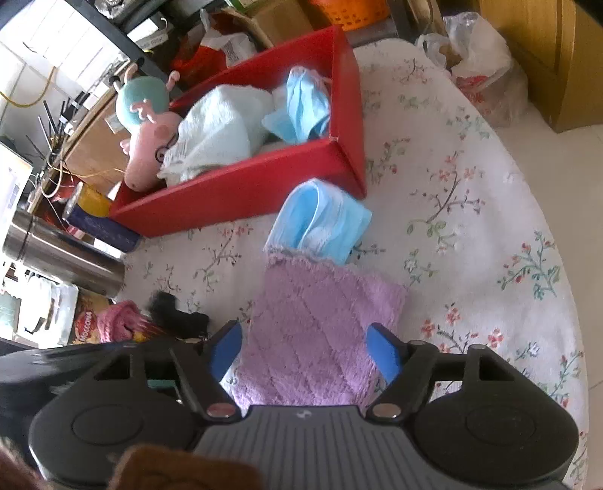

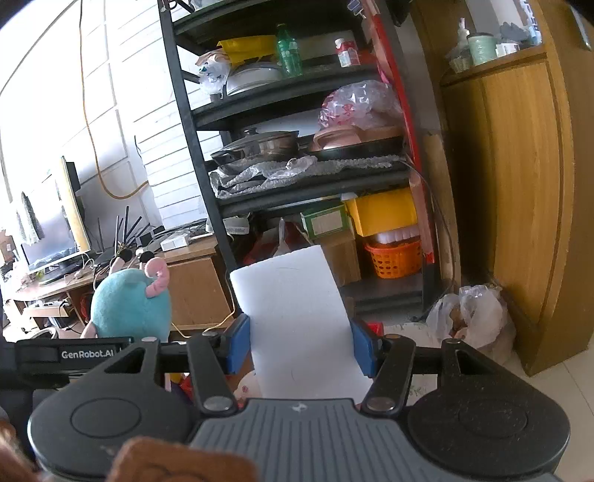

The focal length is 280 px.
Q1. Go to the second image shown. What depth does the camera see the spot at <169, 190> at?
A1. 102.9 centimetres

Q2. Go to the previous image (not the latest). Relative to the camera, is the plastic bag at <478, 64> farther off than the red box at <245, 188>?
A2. yes

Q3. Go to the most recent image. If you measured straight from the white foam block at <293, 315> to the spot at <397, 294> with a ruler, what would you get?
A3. 71.5 centimetres

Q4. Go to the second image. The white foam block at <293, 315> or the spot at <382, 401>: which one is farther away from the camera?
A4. the white foam block at <293, 315>

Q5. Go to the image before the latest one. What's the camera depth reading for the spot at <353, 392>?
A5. 15.0 centimetres

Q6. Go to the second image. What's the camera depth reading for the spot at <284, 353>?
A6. 12.5 centimetres

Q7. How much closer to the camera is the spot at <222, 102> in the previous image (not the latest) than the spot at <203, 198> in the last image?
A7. 46.2 centimetres

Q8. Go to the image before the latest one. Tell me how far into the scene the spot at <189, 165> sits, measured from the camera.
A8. 20.3 centimetres

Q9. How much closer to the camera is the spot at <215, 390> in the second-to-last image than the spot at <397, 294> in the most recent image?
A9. 71.7 centimetres

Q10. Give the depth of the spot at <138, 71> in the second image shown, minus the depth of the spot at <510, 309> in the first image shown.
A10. 69.0 centimetres

